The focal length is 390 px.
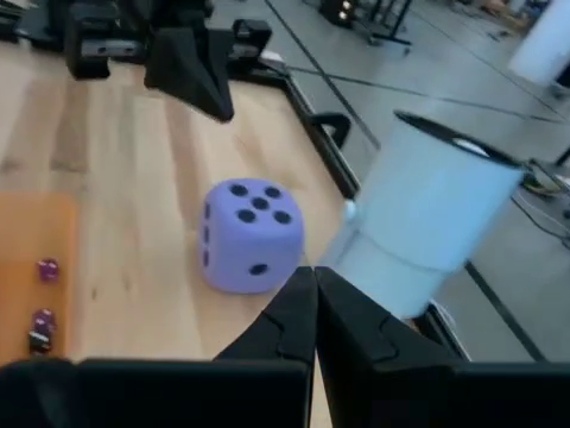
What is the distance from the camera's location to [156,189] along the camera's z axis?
431 millimetres

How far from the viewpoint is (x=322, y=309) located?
0.275ft

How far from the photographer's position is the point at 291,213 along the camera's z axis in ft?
1.137

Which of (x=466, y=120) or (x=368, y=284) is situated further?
(x=466, y=120)

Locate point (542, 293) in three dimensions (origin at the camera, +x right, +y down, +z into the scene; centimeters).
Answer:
(131.4, 40.4, 198.0)

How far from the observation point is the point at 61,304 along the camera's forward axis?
0.298 meters

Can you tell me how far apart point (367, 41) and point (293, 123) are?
171.25 inches

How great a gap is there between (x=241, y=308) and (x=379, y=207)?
0.154m

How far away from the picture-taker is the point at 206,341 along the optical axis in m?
0.318

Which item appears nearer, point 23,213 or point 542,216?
point 23,213

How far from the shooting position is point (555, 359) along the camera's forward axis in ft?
5.442

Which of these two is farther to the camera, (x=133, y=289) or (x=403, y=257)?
(x=133, y=289)

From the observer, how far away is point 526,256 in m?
2.185

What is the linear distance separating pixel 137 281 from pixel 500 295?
6.395ft

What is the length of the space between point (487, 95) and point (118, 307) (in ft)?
16.209

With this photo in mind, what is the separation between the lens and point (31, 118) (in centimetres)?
44.9

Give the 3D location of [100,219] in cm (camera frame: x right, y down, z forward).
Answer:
(-18.2, 0.5, 37.5)
